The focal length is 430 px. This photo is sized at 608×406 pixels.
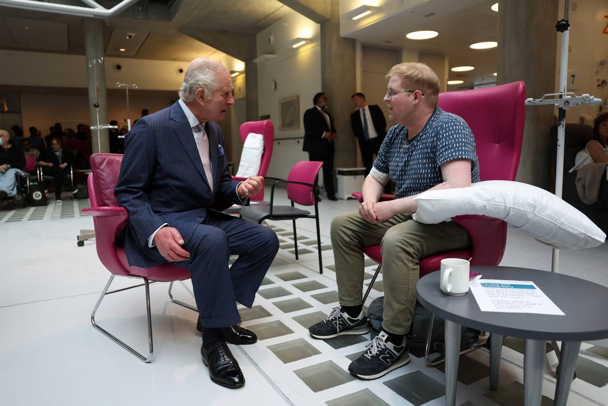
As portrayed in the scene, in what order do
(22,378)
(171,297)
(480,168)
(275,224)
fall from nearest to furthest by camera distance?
(22,378), (480,168), (171,297), (275,224)

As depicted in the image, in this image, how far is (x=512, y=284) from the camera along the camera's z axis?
1.28 meters

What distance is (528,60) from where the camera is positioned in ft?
13.8

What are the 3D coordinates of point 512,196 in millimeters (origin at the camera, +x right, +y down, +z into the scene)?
(725, -24, 1490)

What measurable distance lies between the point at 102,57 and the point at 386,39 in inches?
209

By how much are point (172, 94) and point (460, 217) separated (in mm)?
15004

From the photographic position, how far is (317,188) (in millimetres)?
2932

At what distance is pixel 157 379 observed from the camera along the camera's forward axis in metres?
1.65

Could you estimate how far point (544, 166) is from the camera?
438cm

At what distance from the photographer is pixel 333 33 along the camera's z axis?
748 centimetres

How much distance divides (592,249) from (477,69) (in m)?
8.90

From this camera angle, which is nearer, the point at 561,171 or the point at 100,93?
the point at 561,171

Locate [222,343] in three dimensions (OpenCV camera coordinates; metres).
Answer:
(-0.33, 0.56, 1.71)

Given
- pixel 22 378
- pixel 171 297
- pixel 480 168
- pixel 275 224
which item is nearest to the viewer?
pixel 22 378

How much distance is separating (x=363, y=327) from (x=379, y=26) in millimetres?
5985

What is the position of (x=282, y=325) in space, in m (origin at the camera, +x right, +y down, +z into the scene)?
(-0.11, 0.61, 2.13)

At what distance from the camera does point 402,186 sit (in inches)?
77.0

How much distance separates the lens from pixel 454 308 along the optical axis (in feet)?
3.72

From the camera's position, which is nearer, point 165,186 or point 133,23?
point 165,186

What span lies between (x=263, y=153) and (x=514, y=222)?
2.47 meters

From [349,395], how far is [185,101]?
53.6 inches

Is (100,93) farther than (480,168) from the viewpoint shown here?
Yes

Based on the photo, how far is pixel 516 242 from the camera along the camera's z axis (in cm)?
372
